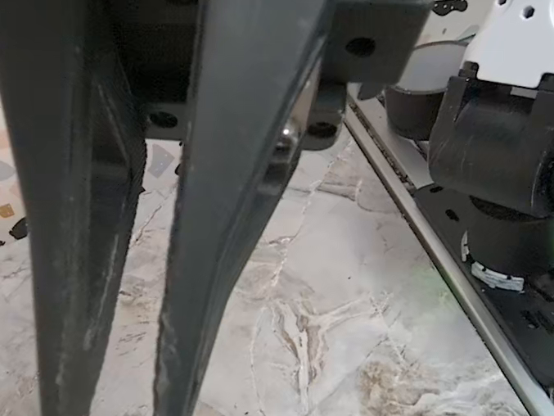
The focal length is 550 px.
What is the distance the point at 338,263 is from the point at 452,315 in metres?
0.101

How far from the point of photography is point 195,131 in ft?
0.294

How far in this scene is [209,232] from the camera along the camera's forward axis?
0.090m

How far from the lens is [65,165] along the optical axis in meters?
0.089

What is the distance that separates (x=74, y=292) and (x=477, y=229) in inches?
15.39

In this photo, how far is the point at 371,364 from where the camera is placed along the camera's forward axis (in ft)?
1.392

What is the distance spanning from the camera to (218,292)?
0.094 metres

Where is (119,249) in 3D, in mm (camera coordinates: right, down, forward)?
(-36, 9, 120)

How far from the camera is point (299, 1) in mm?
91

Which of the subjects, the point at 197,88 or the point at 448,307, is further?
the point at 448,307

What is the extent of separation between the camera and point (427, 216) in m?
0.516

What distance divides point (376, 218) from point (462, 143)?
0.166 m

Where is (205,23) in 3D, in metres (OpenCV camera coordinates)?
(-0.012, -0.028, 0.090)

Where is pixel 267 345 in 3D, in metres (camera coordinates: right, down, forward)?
(-0.012, 0.106, 0.453)

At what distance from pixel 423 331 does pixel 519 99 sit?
0.166 meters

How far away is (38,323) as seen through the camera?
0.089 meters

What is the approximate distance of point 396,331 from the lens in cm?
44.3

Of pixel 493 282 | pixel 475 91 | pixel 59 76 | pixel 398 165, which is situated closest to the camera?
pixel 59 76

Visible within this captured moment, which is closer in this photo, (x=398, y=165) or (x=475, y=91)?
(x=475, y=91)

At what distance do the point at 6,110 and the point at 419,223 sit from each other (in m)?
0.458

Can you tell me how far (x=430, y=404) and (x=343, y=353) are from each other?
0.068m

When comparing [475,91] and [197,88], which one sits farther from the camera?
[475,91]

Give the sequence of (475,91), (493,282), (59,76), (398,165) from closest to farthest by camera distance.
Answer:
(59,76) → (475,91) → (493,282) → (398,165)
